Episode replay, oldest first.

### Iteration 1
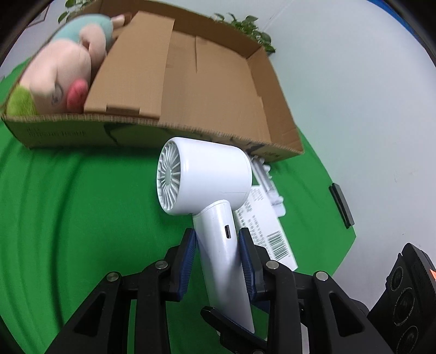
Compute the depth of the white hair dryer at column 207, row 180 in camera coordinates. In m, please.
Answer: Roughly 0.104 m.
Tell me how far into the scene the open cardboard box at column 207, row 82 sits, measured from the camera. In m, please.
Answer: Roughly 0.281 m.

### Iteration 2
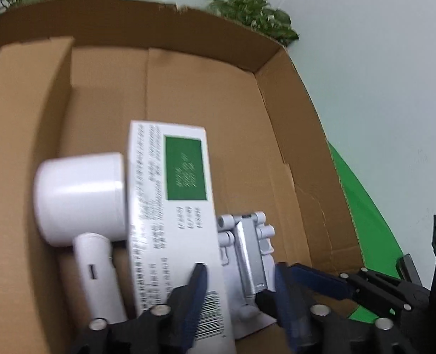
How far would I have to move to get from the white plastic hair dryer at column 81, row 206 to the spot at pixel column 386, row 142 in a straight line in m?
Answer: Roughly 0.656 m.
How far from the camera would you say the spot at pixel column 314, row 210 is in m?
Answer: Roughly 0.218 m.
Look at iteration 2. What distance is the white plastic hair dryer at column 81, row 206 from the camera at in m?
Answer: Roughly 0.095 m.
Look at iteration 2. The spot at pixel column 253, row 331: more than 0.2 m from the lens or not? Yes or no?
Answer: No.
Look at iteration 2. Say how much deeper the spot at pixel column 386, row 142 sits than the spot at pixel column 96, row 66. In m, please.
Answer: Roughly 0.275 m.
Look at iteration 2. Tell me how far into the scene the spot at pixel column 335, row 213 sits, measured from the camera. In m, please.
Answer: Roughly 0.195 m.
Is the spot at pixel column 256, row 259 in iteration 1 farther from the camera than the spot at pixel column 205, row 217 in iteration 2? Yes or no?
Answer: No.
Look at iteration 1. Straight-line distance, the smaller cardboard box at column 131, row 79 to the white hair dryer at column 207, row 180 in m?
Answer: Roughly 0.145 m.
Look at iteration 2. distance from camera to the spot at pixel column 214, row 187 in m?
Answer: Roughly 0.198 m.
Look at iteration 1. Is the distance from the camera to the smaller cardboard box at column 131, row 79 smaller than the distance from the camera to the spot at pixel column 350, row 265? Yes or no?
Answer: Yes.
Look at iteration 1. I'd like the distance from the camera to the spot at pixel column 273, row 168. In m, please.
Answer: Roughly 0.333 m.
